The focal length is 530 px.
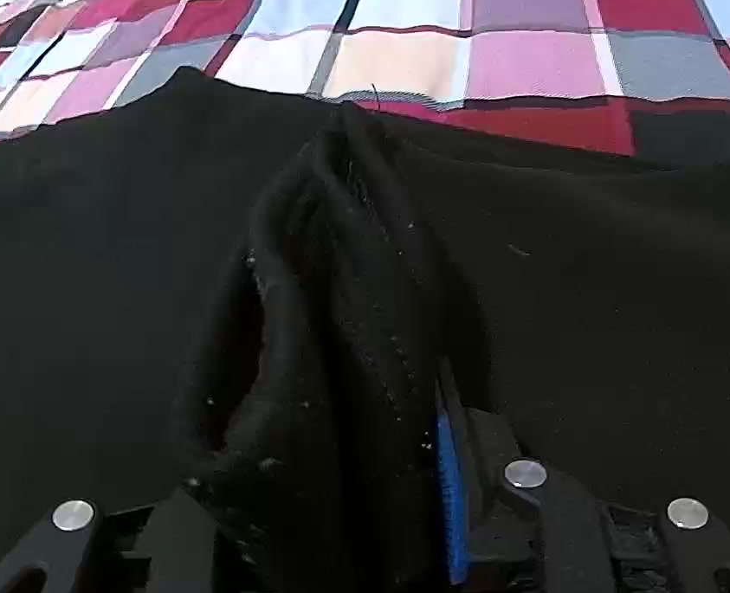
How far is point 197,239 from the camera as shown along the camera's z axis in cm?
19.0

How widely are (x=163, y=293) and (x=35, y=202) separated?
0.329 ft

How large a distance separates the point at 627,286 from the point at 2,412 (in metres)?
0.230

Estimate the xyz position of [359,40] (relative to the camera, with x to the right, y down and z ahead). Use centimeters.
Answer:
(-0.3, -13.2, 25.3)

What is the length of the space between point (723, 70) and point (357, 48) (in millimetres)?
182

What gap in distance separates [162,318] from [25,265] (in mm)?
86

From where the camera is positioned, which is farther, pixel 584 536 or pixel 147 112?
pixel 147 112

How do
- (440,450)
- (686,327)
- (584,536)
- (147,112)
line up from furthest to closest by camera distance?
1. (147,112)
2. (686,327)
3. (440,450)
4. (584,536)

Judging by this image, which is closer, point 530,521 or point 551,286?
point 530,521

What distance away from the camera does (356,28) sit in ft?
0.851

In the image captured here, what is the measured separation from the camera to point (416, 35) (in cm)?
24.6

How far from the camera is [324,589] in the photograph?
0.080 metres

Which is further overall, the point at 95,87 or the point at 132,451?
the point at 95,87

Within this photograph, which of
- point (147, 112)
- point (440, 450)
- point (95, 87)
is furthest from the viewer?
point (95, 87)

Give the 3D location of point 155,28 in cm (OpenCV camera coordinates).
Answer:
(-14.7, -18.1, 31.3)

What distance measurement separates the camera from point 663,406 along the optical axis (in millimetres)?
127

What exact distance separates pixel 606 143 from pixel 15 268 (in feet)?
0.842

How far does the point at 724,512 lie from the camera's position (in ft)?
0.361

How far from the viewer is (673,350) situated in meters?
0.132

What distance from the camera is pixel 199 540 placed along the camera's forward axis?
0.224ft

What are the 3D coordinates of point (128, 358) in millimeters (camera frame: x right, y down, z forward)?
(-83, 23, 174)

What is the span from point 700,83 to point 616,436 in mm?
164

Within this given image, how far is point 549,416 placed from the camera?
13.1 centimetres
